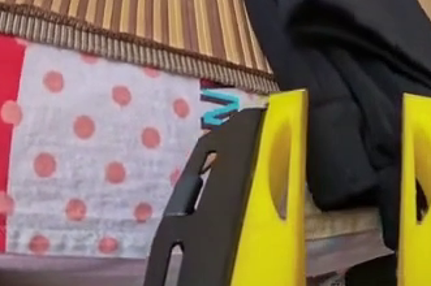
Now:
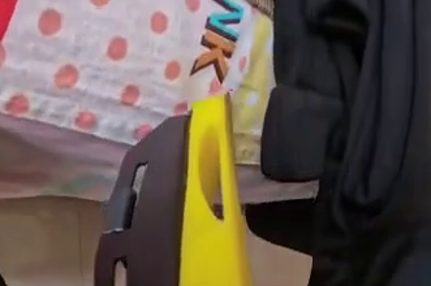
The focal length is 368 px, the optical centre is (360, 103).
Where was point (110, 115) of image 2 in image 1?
[130, 235]
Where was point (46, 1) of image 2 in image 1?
[36, 147]
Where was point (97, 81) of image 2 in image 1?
[106, 207]
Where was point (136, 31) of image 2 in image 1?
[129, 152]
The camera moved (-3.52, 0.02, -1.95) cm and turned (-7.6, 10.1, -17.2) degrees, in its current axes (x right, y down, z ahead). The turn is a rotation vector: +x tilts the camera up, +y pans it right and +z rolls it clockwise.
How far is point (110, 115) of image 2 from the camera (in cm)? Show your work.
Same point in image 1: (130, 235)
Lens distortion: too large to triangulate
Depth by eye: about 17.4 cm
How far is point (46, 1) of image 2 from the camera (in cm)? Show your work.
Same point in image 1: (36, 147)
Lens distortion: too large to triangulate
Depth by eye: about 12.6 cm
